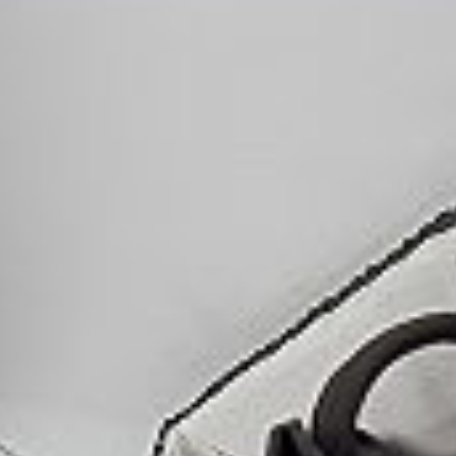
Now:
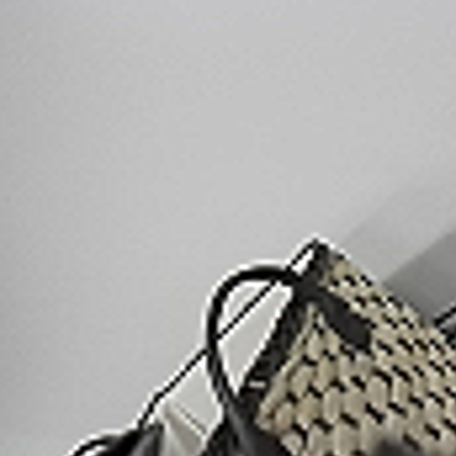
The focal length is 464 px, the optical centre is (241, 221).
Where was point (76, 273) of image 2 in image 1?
[78, 235]
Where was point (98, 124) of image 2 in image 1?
[96, 31]
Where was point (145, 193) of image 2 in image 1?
[167, 129]
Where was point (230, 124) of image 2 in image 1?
[298, 19]
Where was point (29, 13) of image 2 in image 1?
out of view
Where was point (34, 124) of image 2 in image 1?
[6, 36]
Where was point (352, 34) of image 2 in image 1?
out of view
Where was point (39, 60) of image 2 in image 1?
out of view
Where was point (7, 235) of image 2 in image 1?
out of view
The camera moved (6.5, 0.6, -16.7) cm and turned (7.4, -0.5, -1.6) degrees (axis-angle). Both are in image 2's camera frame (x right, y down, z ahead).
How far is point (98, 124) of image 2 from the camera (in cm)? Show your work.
In image 1: (96, 31)
Lens distortion: small
With the camera's turn undone = (96, 31) rotated by (-7.4, 0.5, 1.6) degrees = (111, 95)
Shift in y = 95 − 124 = -29 px
Pixels from centre = 95 − 221 = -126 px
Depth = (focal length × move down − pixels from centre × move ahead) / shift = (464 × 0.6 − (-126) × (-16.7)) / (-29) = (278.4 − 2104.2) / (-29) = -1825.8 / (-29) = 63.0 cm
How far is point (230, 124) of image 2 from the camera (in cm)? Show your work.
In image 1: (298, 19)
Lens distortion: small
With the camera's turn undone = (298, 19) rotated by (-7.4, 0.5, 1.6) degrees = (304, 88)
Shift in x = 304 − 230 = 74 px
Pixels from centre = 304 − 241 = 63 px
Depth = (focal length × move right − pixels from centre × move ahead) / shift = (464 × 6.5 − 63 × (-16.7)) / 74 = (3016 − (-1052.1)) / 74 = 4068.1 / 74 = 55.0 cm
